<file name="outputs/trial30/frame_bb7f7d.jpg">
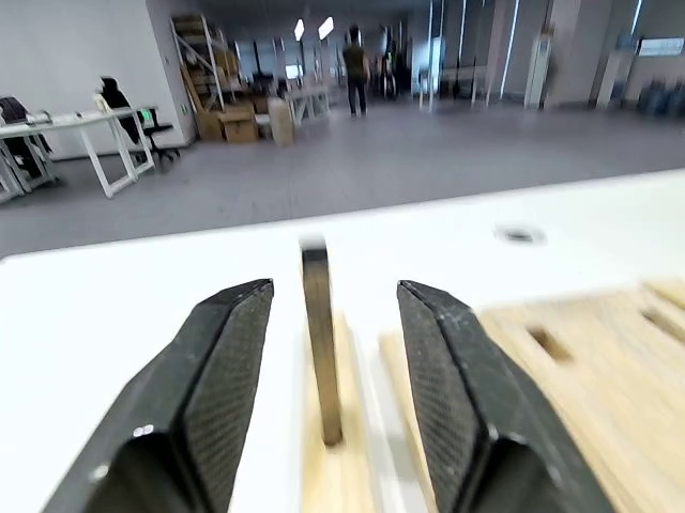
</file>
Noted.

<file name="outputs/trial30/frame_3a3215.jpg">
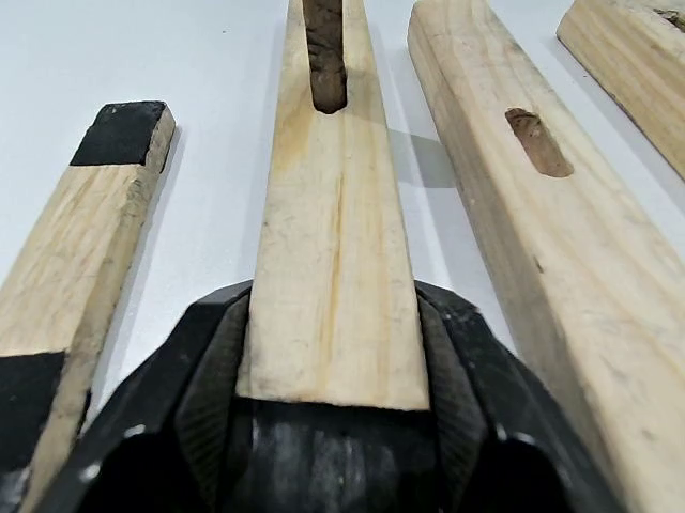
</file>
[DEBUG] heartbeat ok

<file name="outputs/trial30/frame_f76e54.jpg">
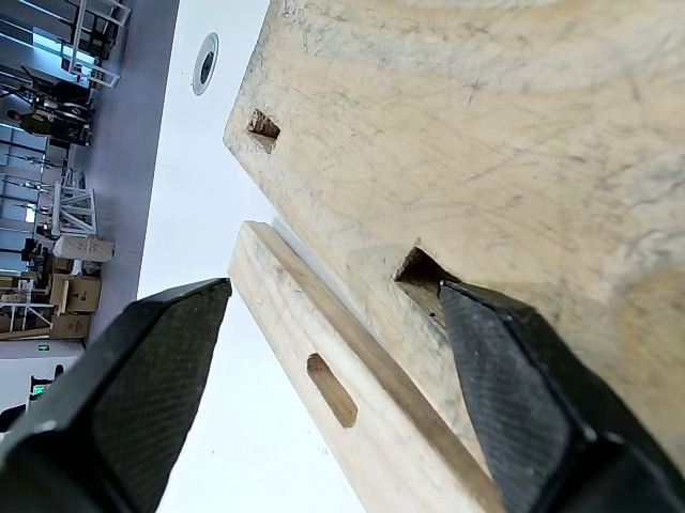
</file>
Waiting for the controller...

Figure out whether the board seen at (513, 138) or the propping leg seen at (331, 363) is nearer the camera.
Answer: the board
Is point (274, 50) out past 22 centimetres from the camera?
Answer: no
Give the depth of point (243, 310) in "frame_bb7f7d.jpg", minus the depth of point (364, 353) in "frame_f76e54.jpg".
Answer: -3.8 centimetres
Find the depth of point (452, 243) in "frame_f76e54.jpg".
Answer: 9.7 centimetres
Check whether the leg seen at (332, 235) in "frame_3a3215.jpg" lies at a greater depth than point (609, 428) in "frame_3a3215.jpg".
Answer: yes
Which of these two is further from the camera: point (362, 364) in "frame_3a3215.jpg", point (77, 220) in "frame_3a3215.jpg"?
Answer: point (77, 220) in "frame_3a3215.jpg"
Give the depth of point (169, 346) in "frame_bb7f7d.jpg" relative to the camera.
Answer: 6.3 centimetres
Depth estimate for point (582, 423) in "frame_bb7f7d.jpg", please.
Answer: 17.3 centimetres
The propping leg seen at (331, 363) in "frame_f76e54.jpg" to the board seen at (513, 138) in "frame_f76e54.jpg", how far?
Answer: 9.4 centimetres
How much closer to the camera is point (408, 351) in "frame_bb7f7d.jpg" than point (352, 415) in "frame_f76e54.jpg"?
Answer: 3.1 centimetres
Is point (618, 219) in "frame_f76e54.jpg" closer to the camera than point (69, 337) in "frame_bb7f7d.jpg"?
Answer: yes
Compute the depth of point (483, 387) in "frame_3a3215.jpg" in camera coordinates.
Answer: 5.5 centimetres
